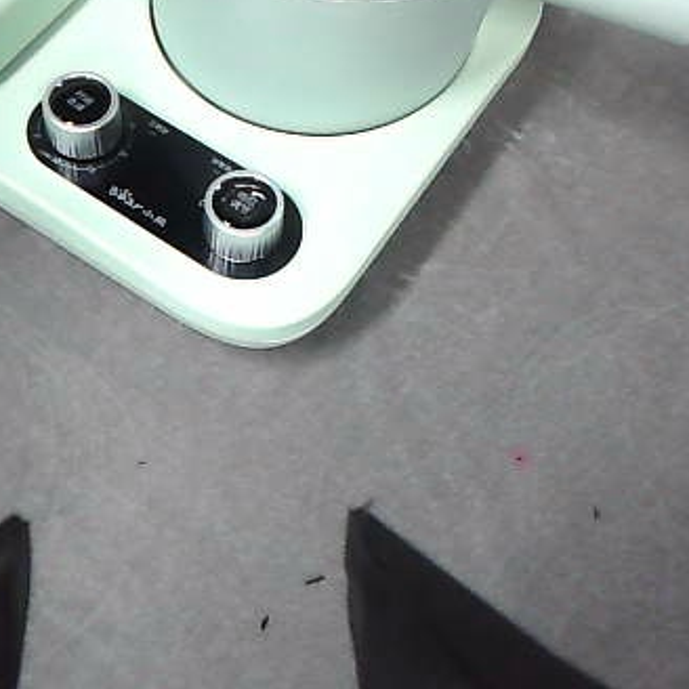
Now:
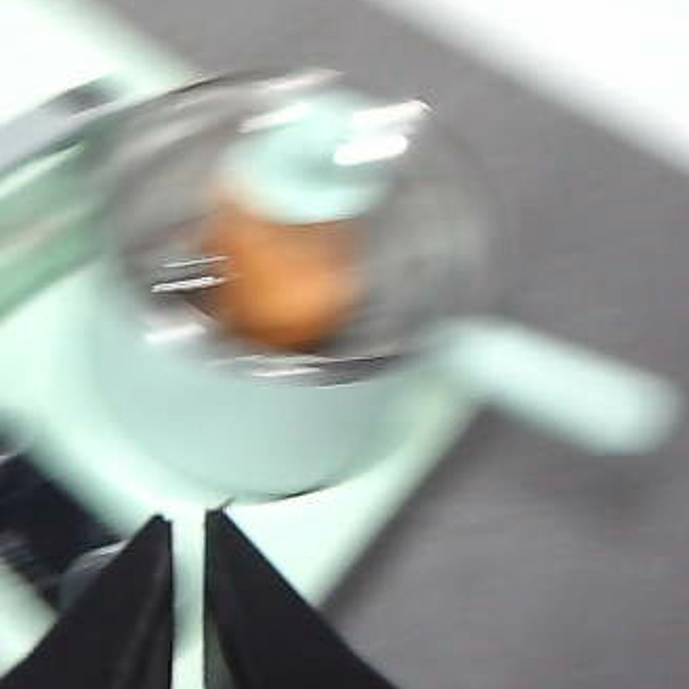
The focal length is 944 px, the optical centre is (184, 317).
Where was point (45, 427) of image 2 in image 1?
[145, 92]
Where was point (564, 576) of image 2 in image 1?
[632, 182]
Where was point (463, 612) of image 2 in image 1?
[538, 221]
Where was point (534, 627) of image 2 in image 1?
[604, 226]
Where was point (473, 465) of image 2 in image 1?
[544, 95]
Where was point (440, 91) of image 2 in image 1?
out of view
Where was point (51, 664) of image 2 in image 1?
on the gripper
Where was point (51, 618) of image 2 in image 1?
[177, 241]
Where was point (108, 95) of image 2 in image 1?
out of view
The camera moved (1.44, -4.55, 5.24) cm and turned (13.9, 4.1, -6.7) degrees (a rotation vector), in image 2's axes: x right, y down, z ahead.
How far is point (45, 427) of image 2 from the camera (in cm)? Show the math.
In image 1: (145, 92)
Lens distortion: small
With the camera's turn undone = (145, 92) rotated by (-13.9, -4.1, 6.7) degrees = (92, 317)
Shift in y = 317 - 427 = -110 px
Pixels from centre = 317 - 317 = 0 px
Depth = (focal length · move down - pixels from centre · move ahead) / shift = (944 · (-4.55) - 0 · 5.24) / (-110) = (-4295.2 - 0) / (-110) = -4295.2 / (-110) = 39.0 cm
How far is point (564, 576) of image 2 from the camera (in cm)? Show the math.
In image 1: (632, 182)
Lens distortion: small
With the camera's turn undone = (632, 182) rotated by (-13.9, -4.1, 6.7) degrees = (551, 460)
Shift in y = 460 - 576 = -116 px
Pixels from centre = 460 - 317 = 143 px
Depth = (focal length · move down - pixels from centre · move ahead) / shift = (944 · (-4.55) - 143 · 5.24) / (-116) = (-4295.2 - 749.32) / (-116) = -5044.52 / (-116) = 43.5 cm
